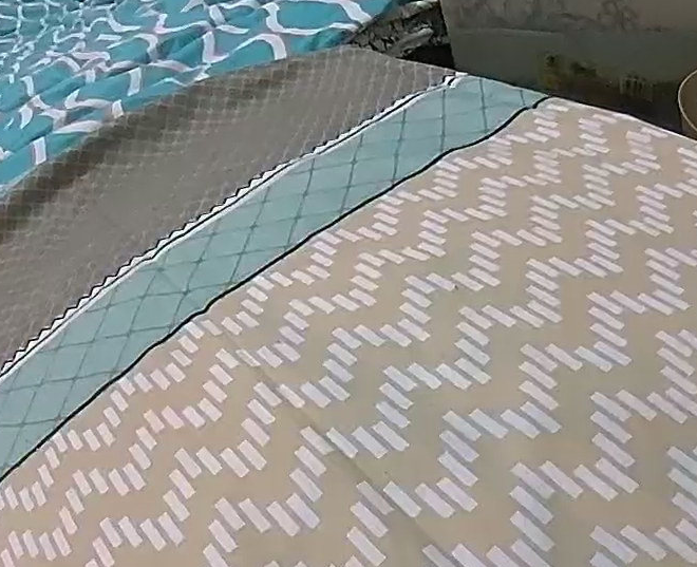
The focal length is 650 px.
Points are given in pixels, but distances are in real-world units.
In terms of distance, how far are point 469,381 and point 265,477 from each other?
8.3 centimetres

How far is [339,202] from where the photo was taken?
1.195 feet

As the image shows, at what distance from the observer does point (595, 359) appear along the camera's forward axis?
0.756ft

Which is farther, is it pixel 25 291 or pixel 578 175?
pixel 25 291

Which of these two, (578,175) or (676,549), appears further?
(578,175)

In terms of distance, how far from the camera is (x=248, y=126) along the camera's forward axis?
1.633ft

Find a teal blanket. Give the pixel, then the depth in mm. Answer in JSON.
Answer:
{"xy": [93, 39], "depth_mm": 1061}

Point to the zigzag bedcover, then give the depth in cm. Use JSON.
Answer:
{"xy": [494, 430], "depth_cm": 21.8}

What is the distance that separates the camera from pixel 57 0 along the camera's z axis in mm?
1693

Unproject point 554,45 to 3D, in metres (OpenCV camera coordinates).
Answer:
(0.186, -0.242, 0.588)

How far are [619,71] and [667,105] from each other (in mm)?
55

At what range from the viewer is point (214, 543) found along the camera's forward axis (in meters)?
0.211

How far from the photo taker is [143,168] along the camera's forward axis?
0.496m

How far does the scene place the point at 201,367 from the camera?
285 mm

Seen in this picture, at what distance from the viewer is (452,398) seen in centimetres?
23.3

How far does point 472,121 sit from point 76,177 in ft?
1.068

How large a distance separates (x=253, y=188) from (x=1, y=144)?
48.0 cm

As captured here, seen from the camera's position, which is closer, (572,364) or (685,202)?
(572,364)

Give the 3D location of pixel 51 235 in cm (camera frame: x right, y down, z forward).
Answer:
(-22.6, -4.8, 46.0)
